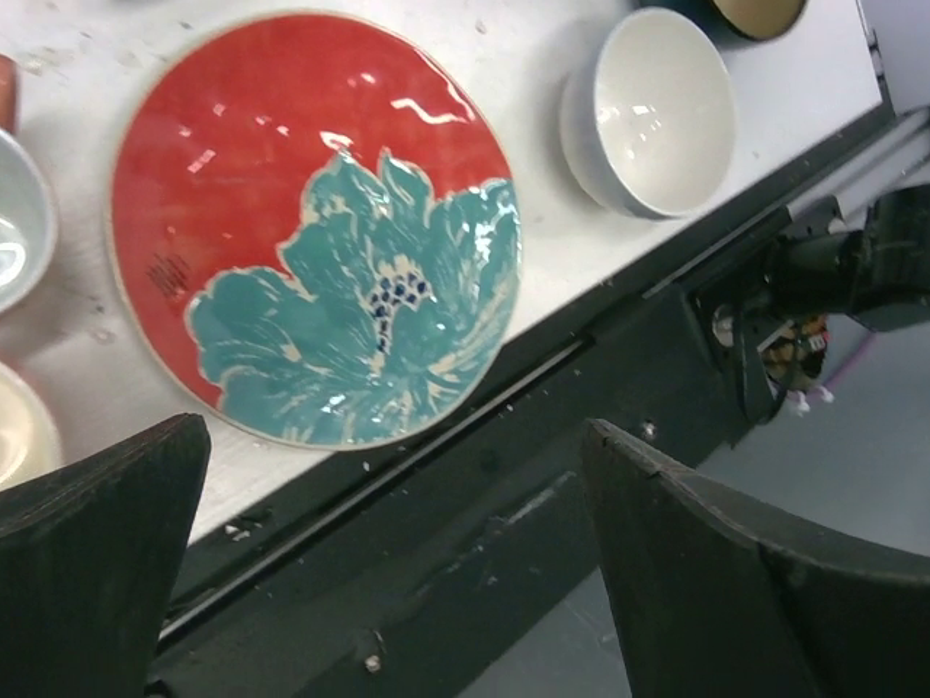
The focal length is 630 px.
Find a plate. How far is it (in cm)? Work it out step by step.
Location: (316, 214)
Opposite edges: (111, 231), (519, 231)
Apparent span = 519 - 111 = 408 px
True span: about 21.1 cm
Depth = focal length * true span / apparent span = 630 * 21.1 / 408 = 32.6 cm
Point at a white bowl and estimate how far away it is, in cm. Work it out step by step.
Location: (650, 115)
Opposite edges: (589, 194), (716, 53)
Apparent span = sqrt((716 - 589)^2 + (194 - 53)^2) = 190 px
True span: about 11.8 cm
Depth = focal length * true span / apparent span = 630 * 11.8 / 190 = 39.1 cm
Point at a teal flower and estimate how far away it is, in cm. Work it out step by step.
Location: (350, 341)
Opposite edges: (319, 445), (385, 153)
Apparent span = sqrt((385 - 319)^2 + (445 - 153)^2) = 299 px
True span: about 15.9 cm
Depth = focal length * true span / apparent span = 630 * 15.9 / 299 = 33.5 cm
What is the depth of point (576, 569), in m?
0.413
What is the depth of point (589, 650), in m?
0.421
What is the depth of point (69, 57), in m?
0.279
